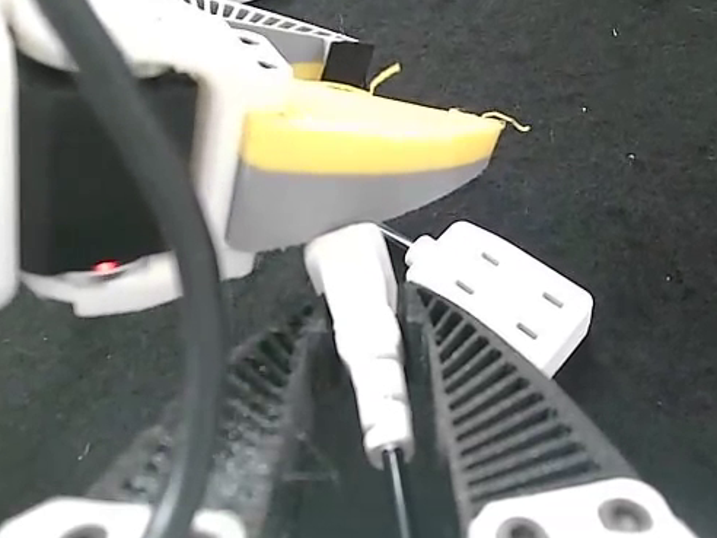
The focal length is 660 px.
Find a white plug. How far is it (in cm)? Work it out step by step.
Position in the image: (357, 276)
Edge pixels: (338, 231), (410, 454)
Size in the image = √((410 − 338)² + (454 − 231)²) = 234 px
Physical size ≈ 4.1 cm
Depth = focal length × physical size ÷ size in the image = 660 × 4.1 ÷ 234 = 11.6 cm
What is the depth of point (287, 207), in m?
0.115
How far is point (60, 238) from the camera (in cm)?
10.3
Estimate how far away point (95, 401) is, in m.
0.196
